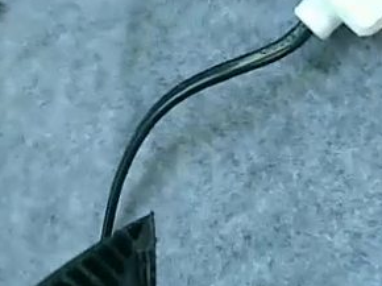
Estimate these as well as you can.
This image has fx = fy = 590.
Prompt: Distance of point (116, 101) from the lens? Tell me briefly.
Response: Approximately 19.6 cm.

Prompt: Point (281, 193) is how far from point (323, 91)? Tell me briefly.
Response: Looks like 3.4 cm.

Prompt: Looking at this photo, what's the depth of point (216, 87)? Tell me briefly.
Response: Around 18.5 cm.

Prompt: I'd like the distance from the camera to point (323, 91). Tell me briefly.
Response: About 17.6 cm from the camera.

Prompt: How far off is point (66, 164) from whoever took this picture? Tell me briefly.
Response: Estimated at 20.8 cm.

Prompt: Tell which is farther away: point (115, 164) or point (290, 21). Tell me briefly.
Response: Looks like point (115, 164).

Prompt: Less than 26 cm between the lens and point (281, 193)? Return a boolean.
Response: True

